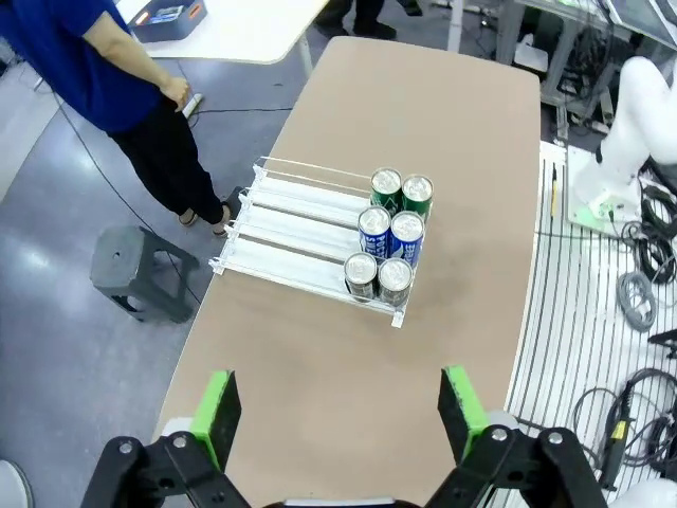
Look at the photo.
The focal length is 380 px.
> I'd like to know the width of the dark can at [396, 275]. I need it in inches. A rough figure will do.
It measures about 2 in.
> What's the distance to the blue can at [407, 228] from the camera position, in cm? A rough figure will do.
I'd estimate 58 cm.
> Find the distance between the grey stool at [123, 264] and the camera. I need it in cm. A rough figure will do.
The depth is 132 cm.
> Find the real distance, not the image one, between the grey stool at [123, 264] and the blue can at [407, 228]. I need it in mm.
Around 1207 mm, point to point.
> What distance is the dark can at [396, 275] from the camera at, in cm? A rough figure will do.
About 57 cm.
